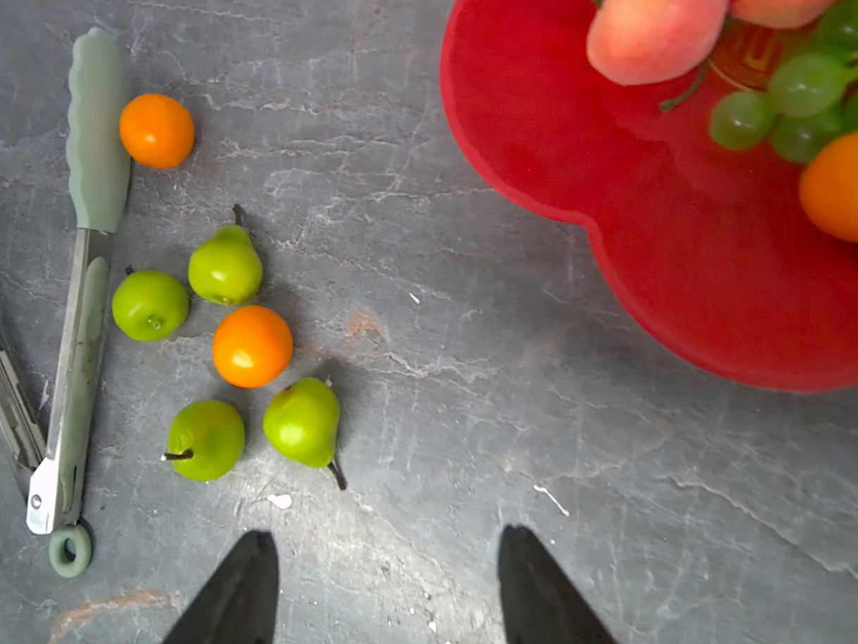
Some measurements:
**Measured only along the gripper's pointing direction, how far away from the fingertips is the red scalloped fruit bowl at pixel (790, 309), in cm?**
5.9

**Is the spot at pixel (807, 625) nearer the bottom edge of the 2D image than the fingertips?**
yes

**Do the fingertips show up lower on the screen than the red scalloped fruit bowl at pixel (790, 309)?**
yes

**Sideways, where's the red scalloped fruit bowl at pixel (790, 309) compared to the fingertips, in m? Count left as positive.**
-0.117

